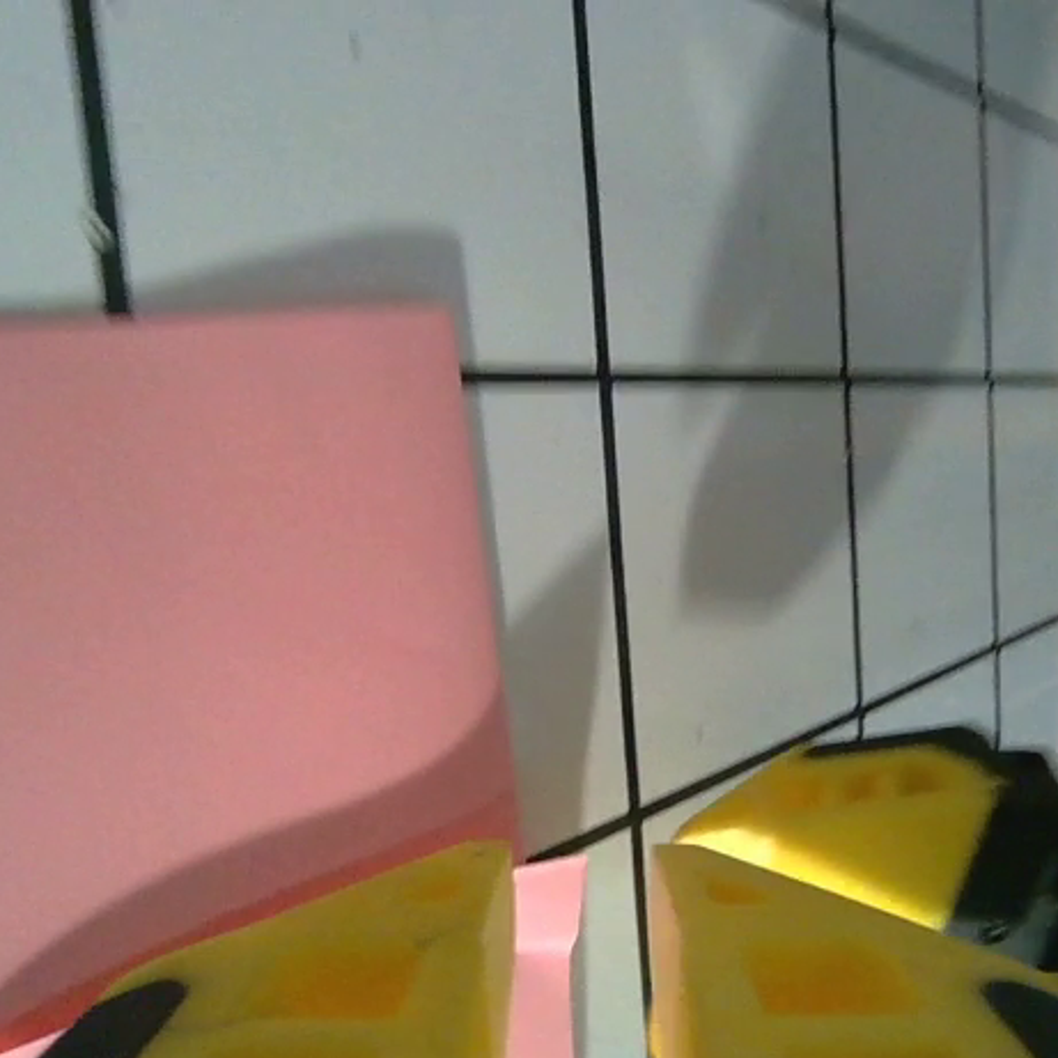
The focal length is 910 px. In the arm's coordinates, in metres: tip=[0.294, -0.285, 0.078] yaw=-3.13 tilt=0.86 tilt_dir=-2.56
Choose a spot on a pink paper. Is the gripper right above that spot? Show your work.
Pink paper: at (168, 652)
Going straight down, the gripper lands at: (255, 753)
Offset right in the image ~ -0.013 m
Offset up in the image ~ 0.018 m
Image right, in the arm's axes = (cos(yaw), sin(yaw)) = (cos(-3.13), sin(-3.13)) = (-1.000, -0.012)
Image up, in the arm's axes = (-sin(yaw), cos(yaw)) = (0.012, -1.000)
Move = offset right * image right + offset up * image up = -0.013 * (-1.000, -0.012) + 0.018 * (0.012, -1.000) = (0.013, -0.018) m
New position = tip + move = (0.294, -0.285) + (0.013, -0.018) = (0.307, -0.303) m
Distance to move = sqrt(0.013**2 + (-0.018)**2) = 0.022 m
Lined up (within 0.02 m)? 0.022 >= 0.02, so no
